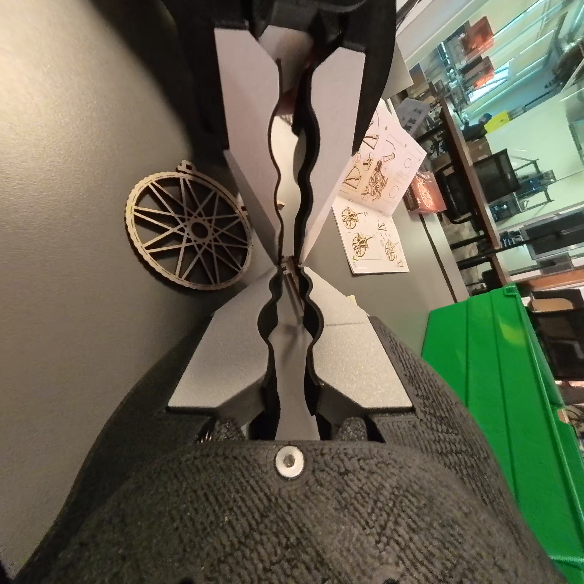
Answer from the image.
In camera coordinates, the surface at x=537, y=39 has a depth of 445.3 cm.
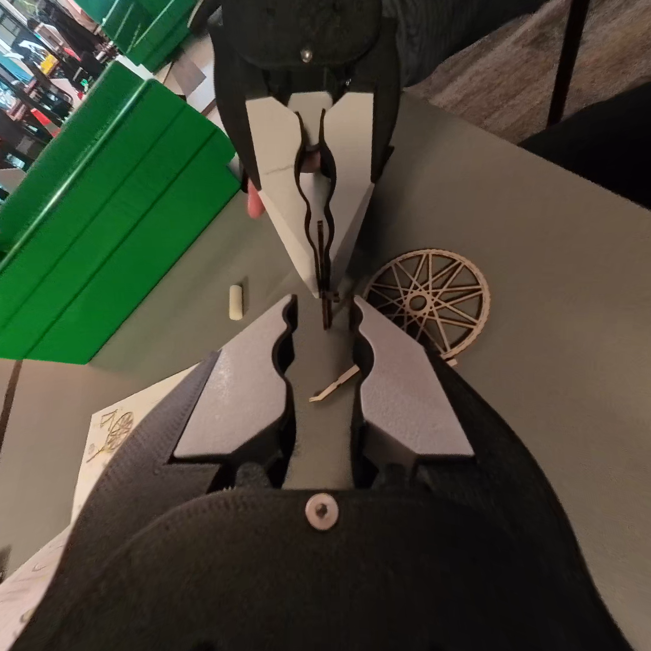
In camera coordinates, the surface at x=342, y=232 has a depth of 14.5 cm.
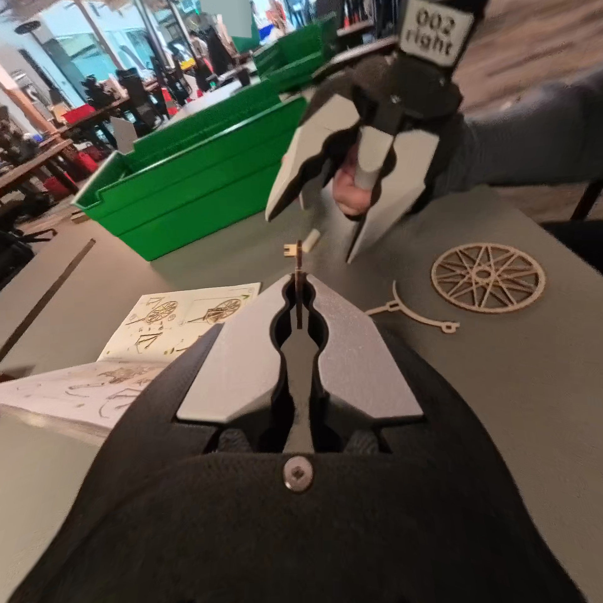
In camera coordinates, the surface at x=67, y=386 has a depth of 17.6 cm.
